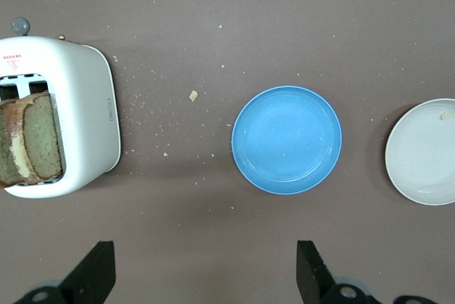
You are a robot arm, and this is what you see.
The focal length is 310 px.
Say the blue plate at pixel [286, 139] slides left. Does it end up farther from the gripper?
no
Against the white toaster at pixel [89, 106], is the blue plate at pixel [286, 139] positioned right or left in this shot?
right
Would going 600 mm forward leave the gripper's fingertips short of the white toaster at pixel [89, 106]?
no
